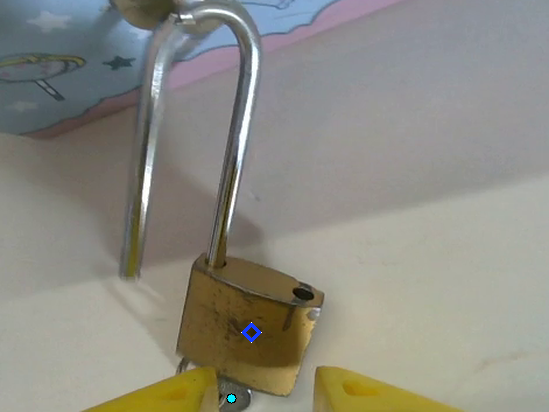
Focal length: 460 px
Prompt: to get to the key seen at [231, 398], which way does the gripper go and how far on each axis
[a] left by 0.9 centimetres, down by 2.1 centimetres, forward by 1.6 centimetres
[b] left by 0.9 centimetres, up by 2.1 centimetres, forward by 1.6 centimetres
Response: a

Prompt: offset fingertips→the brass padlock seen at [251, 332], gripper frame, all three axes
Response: Left by 0.3 centimetres, up by 0.6 centimetres, forward by 1.0 centimetres

